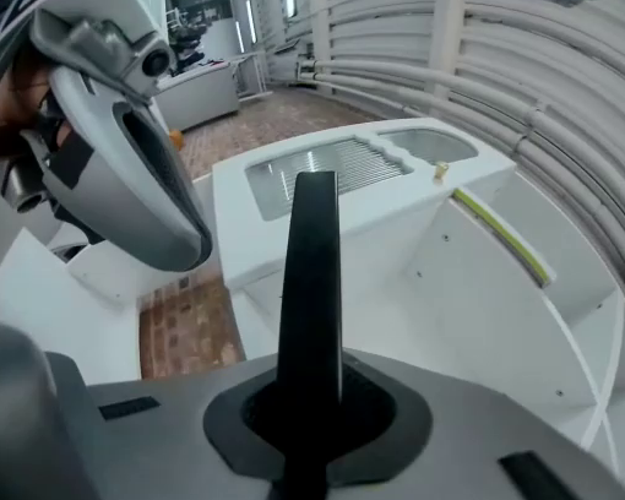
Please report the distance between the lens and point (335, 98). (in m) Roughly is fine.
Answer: 1.83
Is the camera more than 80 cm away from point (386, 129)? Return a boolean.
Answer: False
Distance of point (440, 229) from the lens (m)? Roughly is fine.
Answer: 0.27
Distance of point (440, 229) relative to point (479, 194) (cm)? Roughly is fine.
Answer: 15
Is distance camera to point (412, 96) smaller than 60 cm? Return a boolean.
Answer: False
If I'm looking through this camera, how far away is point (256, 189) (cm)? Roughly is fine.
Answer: 28
